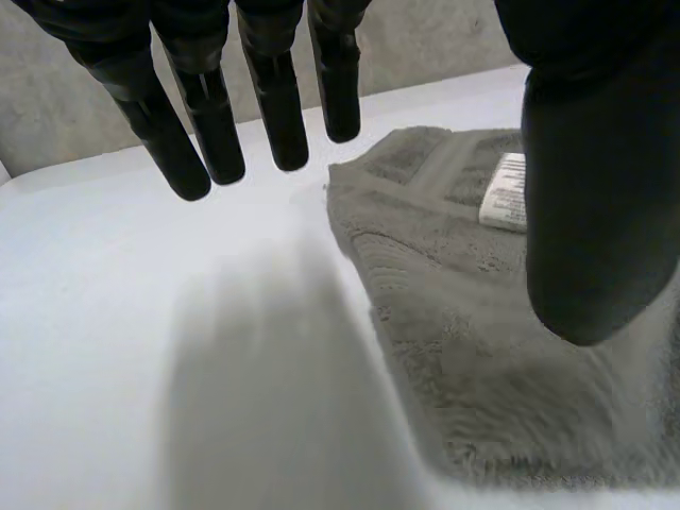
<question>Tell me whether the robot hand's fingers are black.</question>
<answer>Yes, the robot hand's fingers are black.</answer>
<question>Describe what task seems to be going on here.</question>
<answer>The robot hand seems to be reaching to grasp or handle a grey cloth on a white surface.</answer>
<question>Calculate the distance from the spot at pixel (x=14, y=338) to the towel located at (x=478, y=361). I need it in m.</question>
<answer>0.258</answer>
<question>For the log: distance between the spot at pixel (x=43, y=329) and the spot at pixel (x=388, y=411) (m)?</question>
<answer>0.213</answer>
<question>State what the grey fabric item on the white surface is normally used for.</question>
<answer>It looks like a towel, which is normally used for drying or wiping things.</answer>
